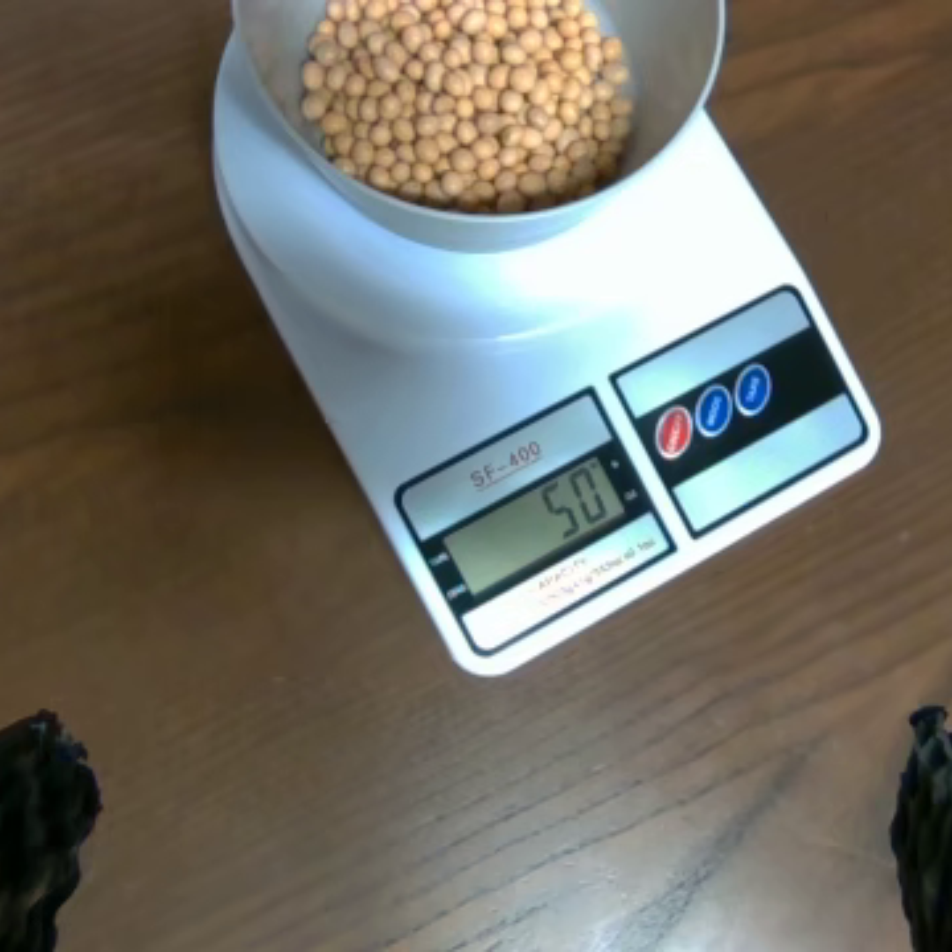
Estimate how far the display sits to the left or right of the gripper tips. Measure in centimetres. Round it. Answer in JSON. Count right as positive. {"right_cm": 2}
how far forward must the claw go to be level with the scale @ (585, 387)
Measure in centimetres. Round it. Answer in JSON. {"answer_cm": 17}
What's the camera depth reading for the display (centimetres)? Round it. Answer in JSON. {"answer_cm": 25}
